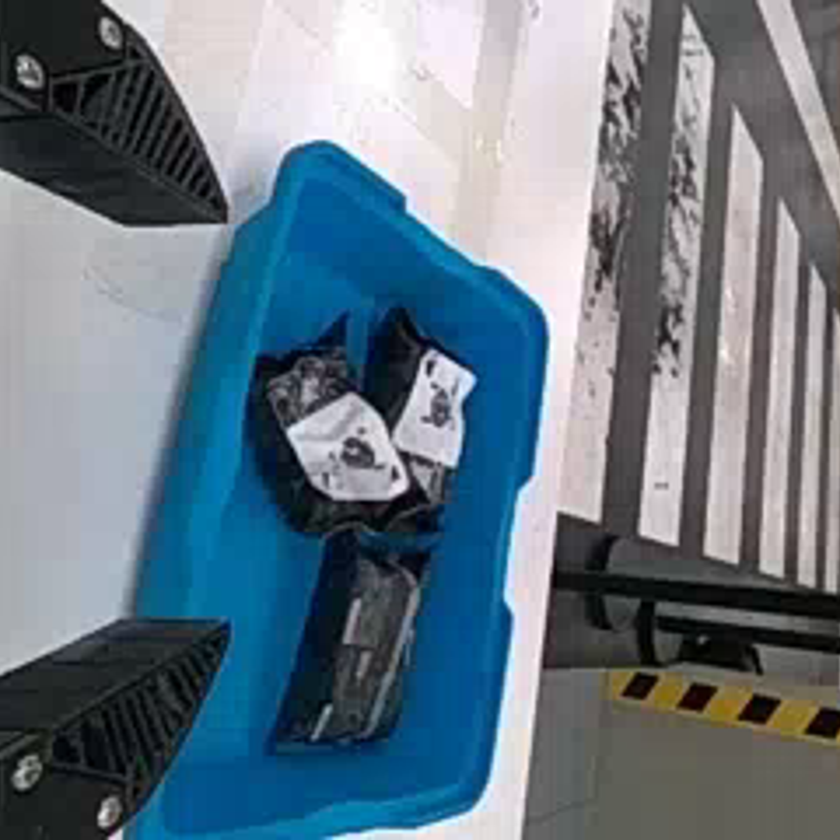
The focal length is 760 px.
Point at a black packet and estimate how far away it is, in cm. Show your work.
Pixel: (344, 694)
Opposite edges: (330, 747), (387, 545)
Apparent size = sqrt((387 - 330)^2 + (747 - 545)^2) = 210 px
Real size: about 11.7 cm
Depth = focal length * real size / apparent size = 760 * 11.7 / 210 = 42.3 cm
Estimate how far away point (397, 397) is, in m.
0.462
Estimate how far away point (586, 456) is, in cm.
241.0
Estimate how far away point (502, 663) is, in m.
0.483
